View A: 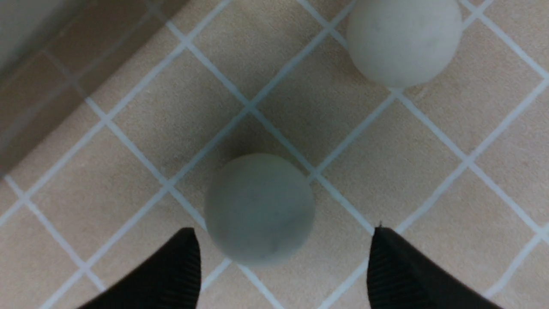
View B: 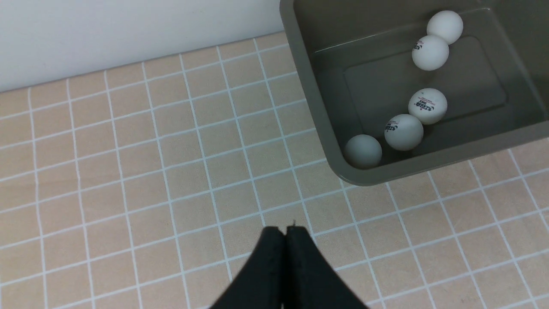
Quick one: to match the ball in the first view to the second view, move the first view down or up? up
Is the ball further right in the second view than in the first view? yes
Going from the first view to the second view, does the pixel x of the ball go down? no
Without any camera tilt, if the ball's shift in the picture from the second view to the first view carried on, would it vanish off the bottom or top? bottom
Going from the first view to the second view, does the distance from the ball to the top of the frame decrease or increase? decrease
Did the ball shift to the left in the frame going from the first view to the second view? no
